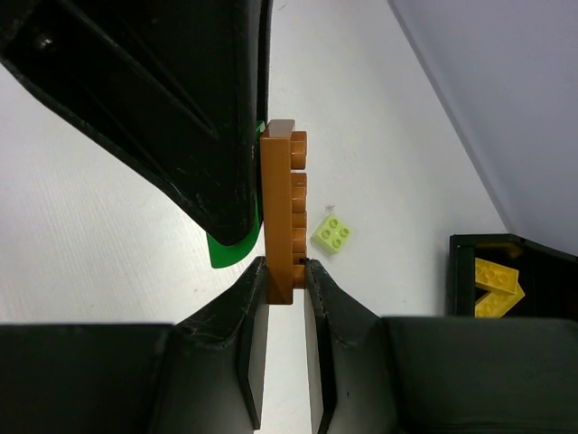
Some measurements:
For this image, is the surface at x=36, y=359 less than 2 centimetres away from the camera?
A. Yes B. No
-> B. No
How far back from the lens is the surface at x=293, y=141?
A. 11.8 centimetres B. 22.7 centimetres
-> A. 11.8 centimetres
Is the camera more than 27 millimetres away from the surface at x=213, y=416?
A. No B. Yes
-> B. Yes
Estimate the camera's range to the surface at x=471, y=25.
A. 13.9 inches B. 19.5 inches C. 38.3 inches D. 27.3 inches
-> B. 19.5 inches
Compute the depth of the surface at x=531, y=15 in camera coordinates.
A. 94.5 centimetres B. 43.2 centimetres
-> B. 43.2 centimetres
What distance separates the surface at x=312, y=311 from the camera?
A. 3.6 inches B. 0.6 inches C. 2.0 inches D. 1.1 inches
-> A. 3.6 inches
